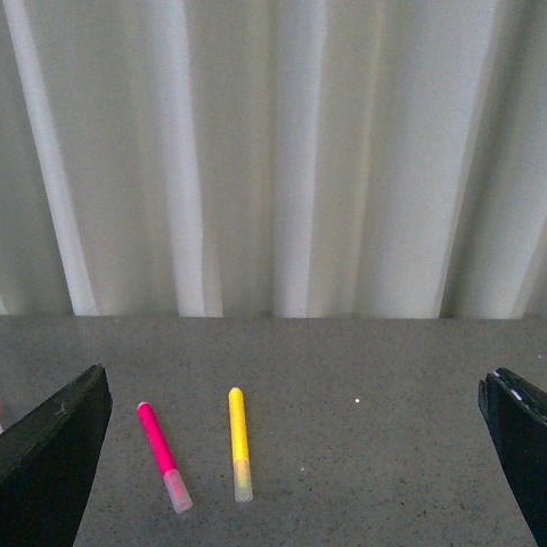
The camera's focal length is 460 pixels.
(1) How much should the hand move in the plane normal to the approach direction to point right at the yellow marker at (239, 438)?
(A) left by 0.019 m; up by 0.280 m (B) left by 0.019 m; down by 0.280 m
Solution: B
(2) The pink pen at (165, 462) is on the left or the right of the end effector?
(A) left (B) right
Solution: A
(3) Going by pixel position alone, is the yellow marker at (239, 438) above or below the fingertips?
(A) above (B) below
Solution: B
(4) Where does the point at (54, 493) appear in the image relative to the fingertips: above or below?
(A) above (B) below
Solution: B
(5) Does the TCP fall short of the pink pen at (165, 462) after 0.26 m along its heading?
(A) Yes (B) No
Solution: B
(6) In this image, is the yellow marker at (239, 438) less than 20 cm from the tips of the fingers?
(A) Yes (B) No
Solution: B
